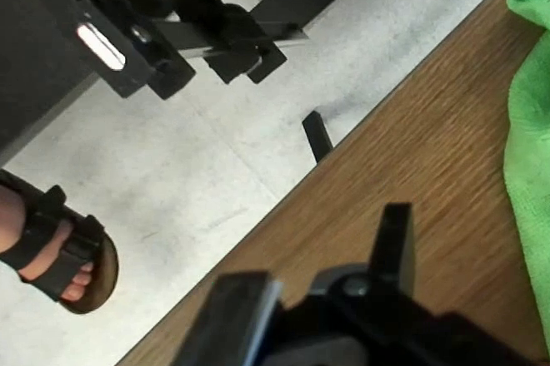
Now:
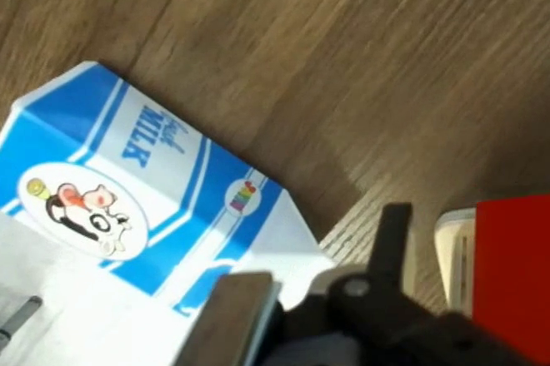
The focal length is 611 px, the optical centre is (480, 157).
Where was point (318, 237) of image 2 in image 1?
out of view
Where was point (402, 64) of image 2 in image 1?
out of view
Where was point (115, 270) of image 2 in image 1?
out of view
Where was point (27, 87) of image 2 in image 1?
hidden
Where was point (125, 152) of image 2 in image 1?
out of view
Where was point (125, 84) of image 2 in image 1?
out of view
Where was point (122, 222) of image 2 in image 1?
out of view
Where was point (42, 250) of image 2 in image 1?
out of view
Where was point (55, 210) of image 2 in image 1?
out of view
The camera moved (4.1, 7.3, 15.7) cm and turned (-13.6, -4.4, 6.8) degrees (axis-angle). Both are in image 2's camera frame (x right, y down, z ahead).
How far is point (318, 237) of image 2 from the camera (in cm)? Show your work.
In image 1: out of view, so can't triangulate
Depth by eye ≈ 24.2 cm
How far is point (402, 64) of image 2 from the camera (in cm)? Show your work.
In image 1: out of view, so can't triangulate
Depth by eye ≈ 20.7 cm
